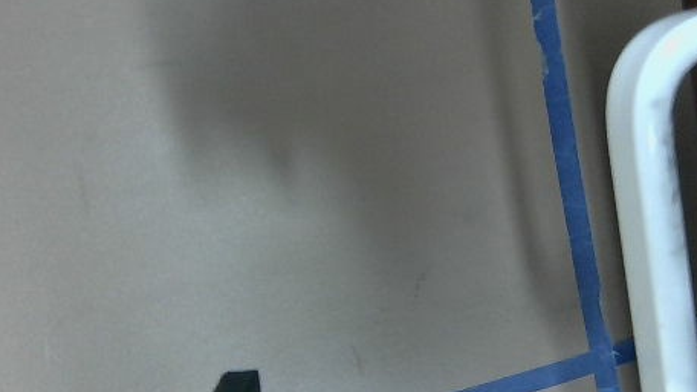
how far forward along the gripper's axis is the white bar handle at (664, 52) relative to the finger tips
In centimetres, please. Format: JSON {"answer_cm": 2.6}
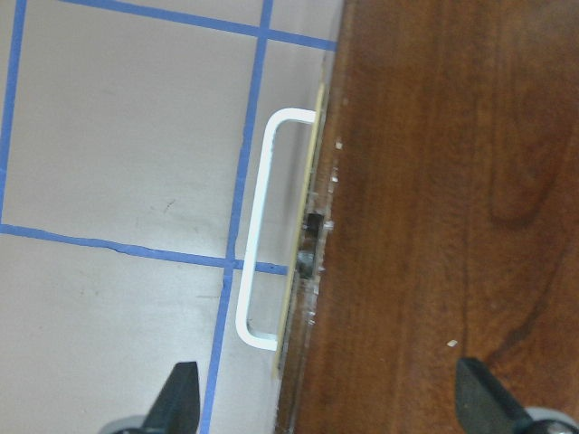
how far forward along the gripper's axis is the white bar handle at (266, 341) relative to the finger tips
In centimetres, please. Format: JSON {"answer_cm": 12.7}
